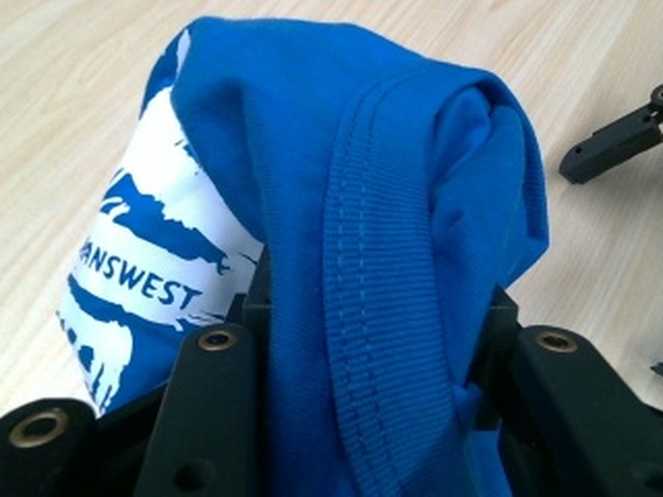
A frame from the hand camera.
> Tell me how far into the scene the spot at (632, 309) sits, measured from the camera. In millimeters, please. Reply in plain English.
It's 198 millimeters away.
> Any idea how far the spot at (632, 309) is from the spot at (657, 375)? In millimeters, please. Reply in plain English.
It's about 28 millimeters.
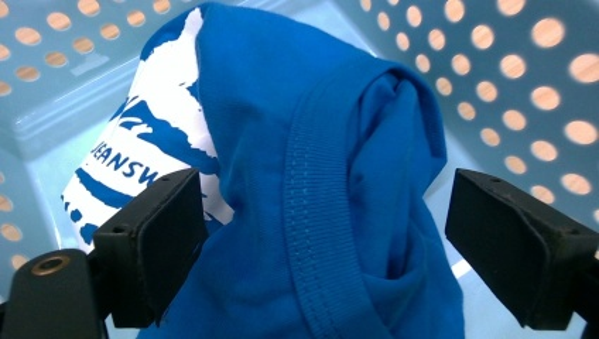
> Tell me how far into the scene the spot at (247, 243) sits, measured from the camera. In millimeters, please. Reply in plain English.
It's 88 millimeters away.
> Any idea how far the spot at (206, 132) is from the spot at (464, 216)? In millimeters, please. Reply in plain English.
It's about 90 millimeters.
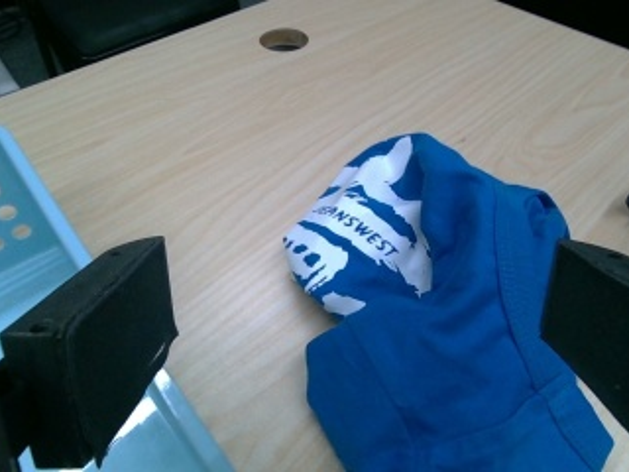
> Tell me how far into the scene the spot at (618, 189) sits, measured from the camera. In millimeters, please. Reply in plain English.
It's 301 millimeters away.
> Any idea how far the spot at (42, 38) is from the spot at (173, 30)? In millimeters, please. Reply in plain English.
It's about 288 millimeters.
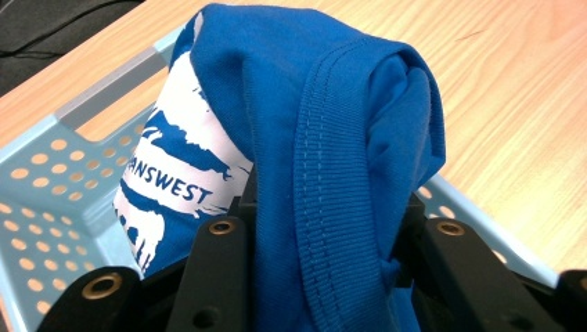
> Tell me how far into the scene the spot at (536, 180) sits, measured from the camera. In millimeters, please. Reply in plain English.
It's 227 millimeters away.
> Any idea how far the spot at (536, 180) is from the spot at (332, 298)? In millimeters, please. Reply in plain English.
It's about 239 millimeters.
